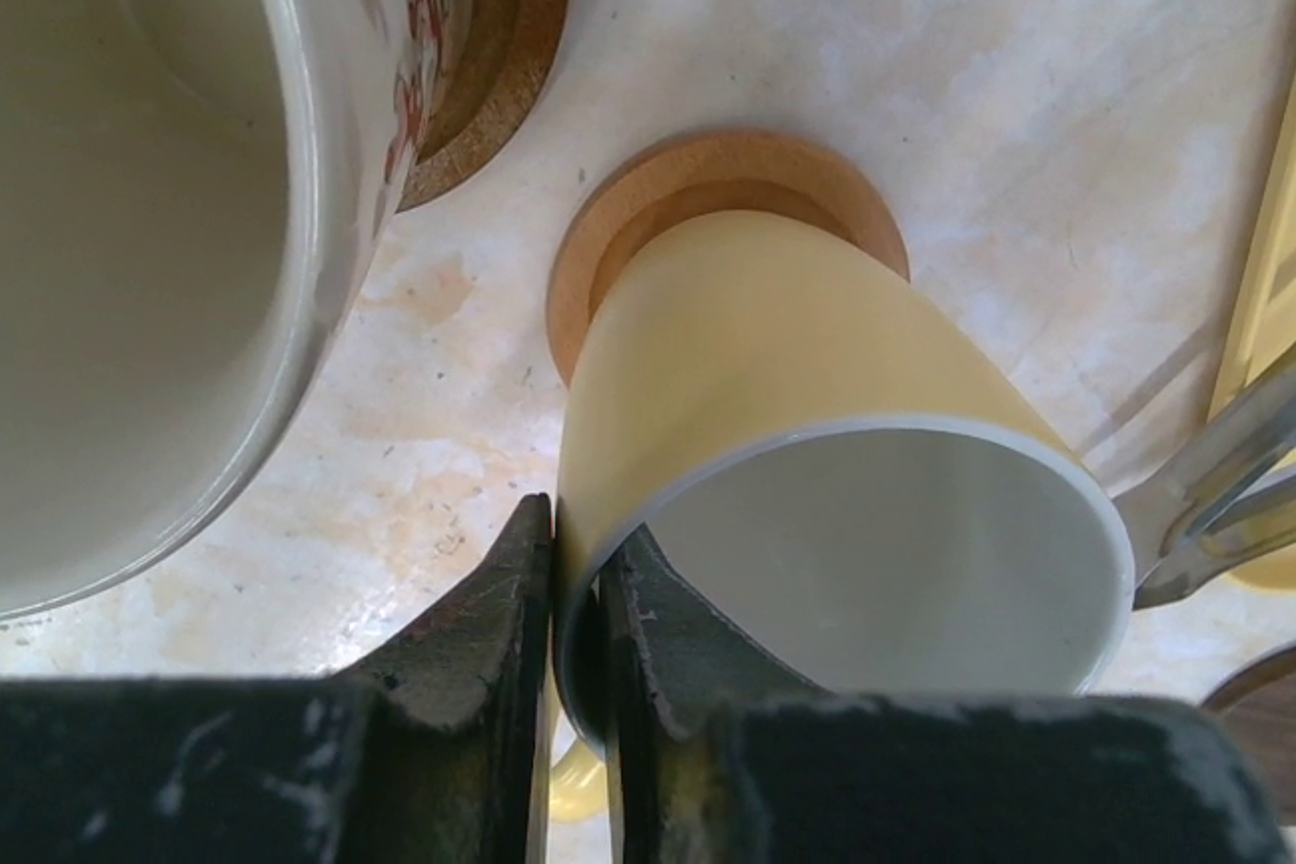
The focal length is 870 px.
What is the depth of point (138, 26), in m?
0.182
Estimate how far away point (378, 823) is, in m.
0.045
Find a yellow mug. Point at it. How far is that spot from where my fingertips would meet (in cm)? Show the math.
Where the fingertips would meet: pixel (582, 510), depth ≈ 14.9 cm
Yellow mug: pixel (861, 493), depth ≈ 17.5 cm
Ahead = object depth - fingertip depth = 17.5 - 14.9 = 2.6 cm
Right of the fingertips ≈ 5.6 cm
Down from the fingertips ≈ 0.0 cm
Straight-line distance = sqrt(ahead^2 + right^2 + down^2) = sqrt(2.6^2 + 5.6^2 + 0.0^2) = 6.2 cm
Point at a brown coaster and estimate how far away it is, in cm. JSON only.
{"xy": [755, 170], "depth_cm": 19.7}
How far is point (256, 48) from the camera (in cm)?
18.5
